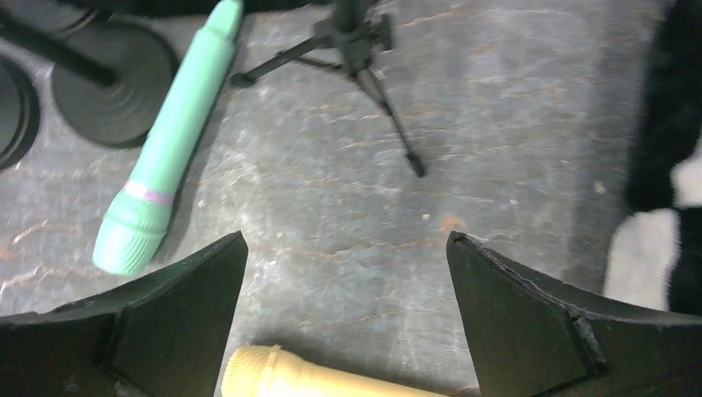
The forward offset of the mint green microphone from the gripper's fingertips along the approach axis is 76 mm.
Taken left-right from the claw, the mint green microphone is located 157 mm left.
